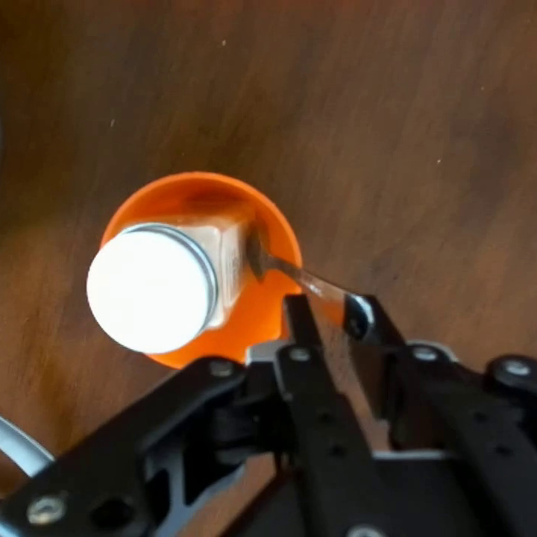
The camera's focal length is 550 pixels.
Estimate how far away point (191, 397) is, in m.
0.110
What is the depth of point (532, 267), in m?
0.307
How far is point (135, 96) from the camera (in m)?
0.273
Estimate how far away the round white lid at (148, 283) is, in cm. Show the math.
Actual span ≈ 4.3 cm
Edge pixels: (148, 230), (148, 353)
Span in pixels = 353 − 230 = 123 px
Distance = focal length × actual span ÷ span in pixels = 550 × 4.3 ÷ 123 = 19.2 cm
